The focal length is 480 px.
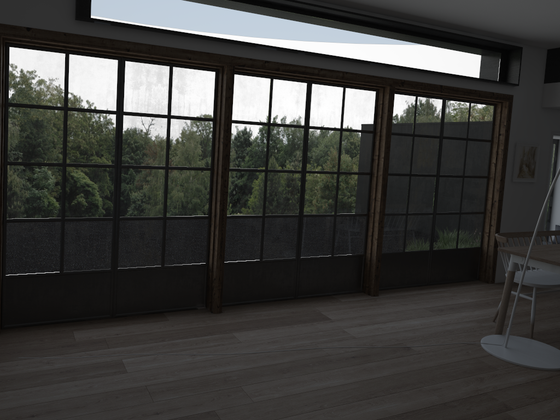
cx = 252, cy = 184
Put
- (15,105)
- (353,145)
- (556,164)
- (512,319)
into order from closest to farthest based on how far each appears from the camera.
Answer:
(15,105) < (512,319) < (353,145) < (556,164)

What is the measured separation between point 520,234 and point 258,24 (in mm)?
3185

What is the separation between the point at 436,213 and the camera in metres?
5.51

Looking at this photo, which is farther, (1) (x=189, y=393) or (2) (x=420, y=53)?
(2) (x=420, y=53)

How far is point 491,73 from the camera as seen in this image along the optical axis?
18.5ft

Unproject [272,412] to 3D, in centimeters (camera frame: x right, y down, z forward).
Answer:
(12, 130, 274)

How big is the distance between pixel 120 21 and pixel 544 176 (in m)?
5.33

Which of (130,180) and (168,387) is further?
(130,180)

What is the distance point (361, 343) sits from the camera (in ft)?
12.5

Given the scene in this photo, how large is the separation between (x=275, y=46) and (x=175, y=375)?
290 centimetres

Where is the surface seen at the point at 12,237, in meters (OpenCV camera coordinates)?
(-1.81, 0.40, 3.66)

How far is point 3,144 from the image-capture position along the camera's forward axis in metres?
3.50

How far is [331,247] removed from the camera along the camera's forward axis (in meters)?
4.93

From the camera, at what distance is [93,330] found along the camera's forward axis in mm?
3771

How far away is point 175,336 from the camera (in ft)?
12.3

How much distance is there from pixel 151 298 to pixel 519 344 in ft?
10.0

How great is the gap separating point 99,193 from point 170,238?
726 mm

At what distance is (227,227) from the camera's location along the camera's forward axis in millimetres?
4411

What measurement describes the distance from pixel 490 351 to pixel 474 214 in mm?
2403

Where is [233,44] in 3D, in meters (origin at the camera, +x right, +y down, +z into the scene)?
(-0.16, -1.19, 4.11)

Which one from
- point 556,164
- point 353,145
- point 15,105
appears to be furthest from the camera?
point 556,164

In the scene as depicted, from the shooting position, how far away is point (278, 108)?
4516 millimetres

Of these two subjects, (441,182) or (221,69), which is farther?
(441,182)
